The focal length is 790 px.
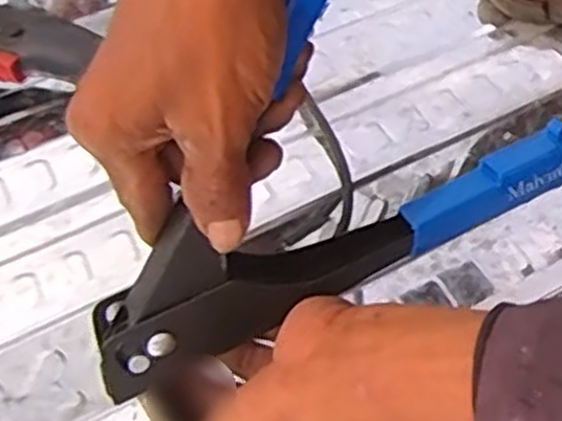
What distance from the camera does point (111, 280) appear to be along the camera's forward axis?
429mm

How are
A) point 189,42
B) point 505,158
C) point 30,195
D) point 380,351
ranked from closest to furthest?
point 189,42, point 380,351, point 505,158, point 30,195

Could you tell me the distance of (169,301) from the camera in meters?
0.336

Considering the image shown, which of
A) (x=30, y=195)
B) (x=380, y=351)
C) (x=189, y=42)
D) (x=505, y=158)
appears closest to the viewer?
(x=189, y=42)

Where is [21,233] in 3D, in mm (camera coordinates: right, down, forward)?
(-142, 11, 461)

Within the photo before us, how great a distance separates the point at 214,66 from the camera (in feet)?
0.858

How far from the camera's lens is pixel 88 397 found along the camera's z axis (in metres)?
0.434

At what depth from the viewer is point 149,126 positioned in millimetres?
276

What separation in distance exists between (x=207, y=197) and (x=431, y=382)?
10.4 cm

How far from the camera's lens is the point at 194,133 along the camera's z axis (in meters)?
0.271

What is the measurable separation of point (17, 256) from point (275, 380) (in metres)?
0.206

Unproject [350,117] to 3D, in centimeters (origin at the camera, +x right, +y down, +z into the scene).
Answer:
(4.3, -5.7, 48.4)

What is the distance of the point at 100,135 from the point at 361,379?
0.408ft

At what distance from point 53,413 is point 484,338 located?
0.254 metres

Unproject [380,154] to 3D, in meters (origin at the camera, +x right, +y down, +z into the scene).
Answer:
(0.058, -0.033, 0.462)

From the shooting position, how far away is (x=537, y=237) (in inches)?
18.50

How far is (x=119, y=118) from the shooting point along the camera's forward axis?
275 mm

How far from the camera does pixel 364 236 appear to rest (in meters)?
0.376

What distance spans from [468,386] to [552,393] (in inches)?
1.17

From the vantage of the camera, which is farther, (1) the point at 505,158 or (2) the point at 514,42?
(2) the point at 514,42

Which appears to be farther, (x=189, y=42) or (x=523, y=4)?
(x=523, y=4)

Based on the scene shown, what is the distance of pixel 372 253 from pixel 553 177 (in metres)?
0.098
